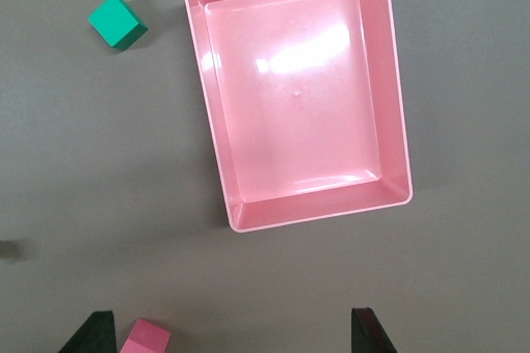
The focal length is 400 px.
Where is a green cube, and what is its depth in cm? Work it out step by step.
Pixel: (113, 19)
Endpoints: (102, 36), (132, 10)
Apparent span = √((132 − 102)² + (36 − 10)²) = 40 px
Actual span ≈ 5.3 cm
Depth = focal length × actual span ÷ apparent span = 400 × 5.3 ÷ 40 = 53.0 cm
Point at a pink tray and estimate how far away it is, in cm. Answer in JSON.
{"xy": [295, 43], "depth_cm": 57.8}
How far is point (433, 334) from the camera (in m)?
0.671
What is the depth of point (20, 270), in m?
0.647
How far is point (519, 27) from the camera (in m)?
0.574
